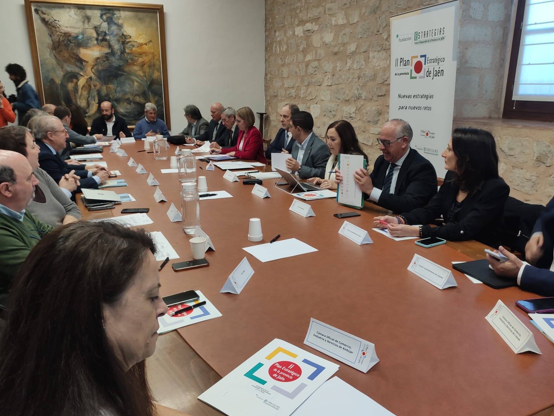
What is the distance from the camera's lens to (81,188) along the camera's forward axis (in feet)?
9.91

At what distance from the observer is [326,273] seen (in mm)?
1704

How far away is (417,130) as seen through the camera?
13.8 ft

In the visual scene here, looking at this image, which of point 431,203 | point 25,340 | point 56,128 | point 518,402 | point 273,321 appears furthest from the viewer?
point 56,128

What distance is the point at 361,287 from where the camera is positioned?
158 cm

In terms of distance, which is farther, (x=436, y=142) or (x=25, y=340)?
(x=436, y=142)

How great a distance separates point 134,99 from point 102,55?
85 centimetres

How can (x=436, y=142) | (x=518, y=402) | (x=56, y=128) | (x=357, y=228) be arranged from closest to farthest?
1. (x=518, y=402)
2. (x=357, y=228)
3. (x=56, y=128)
4. (x=436, y=142)

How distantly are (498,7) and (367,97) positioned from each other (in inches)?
68.1

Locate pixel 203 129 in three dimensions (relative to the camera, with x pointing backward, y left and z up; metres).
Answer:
(-6.99, 1.24, 1.31)

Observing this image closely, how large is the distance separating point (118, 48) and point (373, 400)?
7.50 metres

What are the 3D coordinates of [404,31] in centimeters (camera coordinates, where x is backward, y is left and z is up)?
(-432, -131, 181)

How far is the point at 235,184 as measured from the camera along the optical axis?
3.43 meters

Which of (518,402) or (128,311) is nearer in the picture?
(128,311)

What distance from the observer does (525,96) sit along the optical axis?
3.72m

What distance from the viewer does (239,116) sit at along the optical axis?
5194 millimetres

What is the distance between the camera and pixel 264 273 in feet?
5.60

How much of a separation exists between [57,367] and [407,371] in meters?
0.84

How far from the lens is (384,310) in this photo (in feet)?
4.60

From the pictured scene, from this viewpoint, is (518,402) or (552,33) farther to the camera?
(552,33)

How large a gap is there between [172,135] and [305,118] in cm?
435

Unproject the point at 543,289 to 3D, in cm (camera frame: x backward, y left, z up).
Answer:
(-153, -97, -30)

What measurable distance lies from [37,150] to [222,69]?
5910 millimetres
